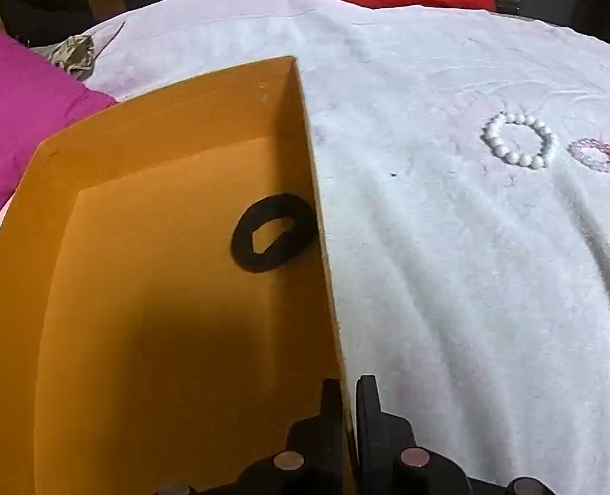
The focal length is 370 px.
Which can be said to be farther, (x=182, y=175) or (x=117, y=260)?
(x=182, y=175)

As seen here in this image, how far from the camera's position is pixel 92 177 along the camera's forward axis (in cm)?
25.3

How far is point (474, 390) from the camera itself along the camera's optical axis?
141 millimetres

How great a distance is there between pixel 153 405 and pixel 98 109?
0.41 meters

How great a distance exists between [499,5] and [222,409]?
3.904ft

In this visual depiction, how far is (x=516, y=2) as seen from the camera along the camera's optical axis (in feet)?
2.55

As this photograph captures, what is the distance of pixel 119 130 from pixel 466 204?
239 mm

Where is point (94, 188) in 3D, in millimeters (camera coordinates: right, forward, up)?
(-169, 258, 51)

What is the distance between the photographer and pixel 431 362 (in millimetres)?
153

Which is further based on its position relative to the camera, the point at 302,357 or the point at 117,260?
the point at 117,260

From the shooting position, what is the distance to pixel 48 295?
0.21m

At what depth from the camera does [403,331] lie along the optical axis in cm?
16.4

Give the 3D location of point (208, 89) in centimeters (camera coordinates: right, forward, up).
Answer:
(-6.5, 22.1, 10.5)

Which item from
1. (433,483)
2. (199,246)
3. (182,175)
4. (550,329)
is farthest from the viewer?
(182,175)

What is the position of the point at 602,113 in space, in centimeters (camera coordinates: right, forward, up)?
(29.3, 26.4, 15.1)

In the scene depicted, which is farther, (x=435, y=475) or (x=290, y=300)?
(x=290, y=300)

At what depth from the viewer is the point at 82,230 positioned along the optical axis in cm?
23.4

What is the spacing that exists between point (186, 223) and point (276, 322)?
9.0 cm

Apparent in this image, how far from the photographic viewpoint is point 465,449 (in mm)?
126

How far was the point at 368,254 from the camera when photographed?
0.19m

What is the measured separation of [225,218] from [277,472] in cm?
16.5

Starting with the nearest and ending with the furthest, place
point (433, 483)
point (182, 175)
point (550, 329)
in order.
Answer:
point (433, 483), point (550, 329), point (182, 175)

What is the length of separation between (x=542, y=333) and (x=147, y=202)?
0.820 feet
